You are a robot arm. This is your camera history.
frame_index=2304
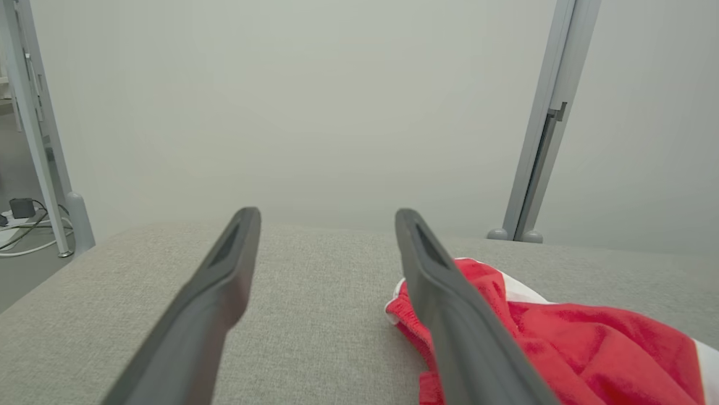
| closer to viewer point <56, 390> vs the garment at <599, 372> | garment at <599, 372> |
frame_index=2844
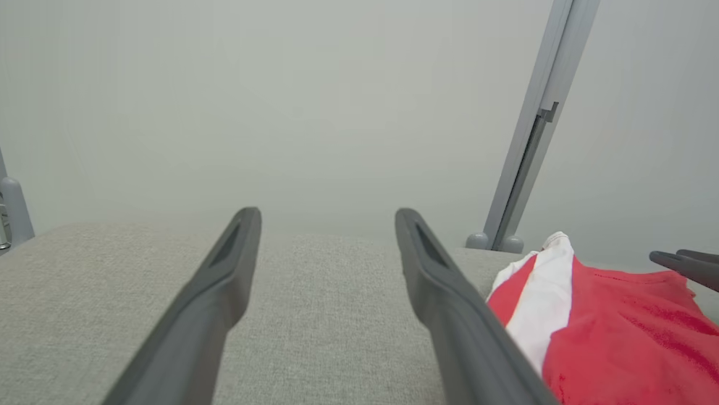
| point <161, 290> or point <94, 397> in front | point <94, 397> |
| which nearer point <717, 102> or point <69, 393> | point <69, 393> |
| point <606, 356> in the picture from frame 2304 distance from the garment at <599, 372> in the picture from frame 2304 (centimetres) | 1.2 |
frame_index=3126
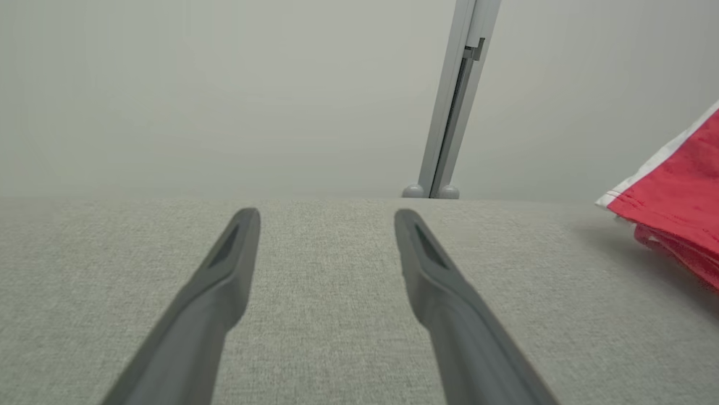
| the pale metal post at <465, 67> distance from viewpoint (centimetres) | 60.0 |
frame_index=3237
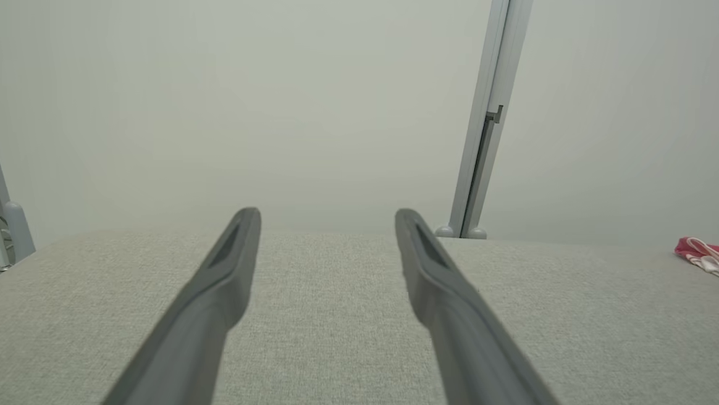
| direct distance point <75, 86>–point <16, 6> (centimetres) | 16.9 |
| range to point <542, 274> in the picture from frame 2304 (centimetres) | 38.1 |
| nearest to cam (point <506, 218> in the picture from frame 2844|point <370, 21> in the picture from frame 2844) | point <370, 21> in the picture from frame 2844 |
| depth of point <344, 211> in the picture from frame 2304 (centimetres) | 77.9 |
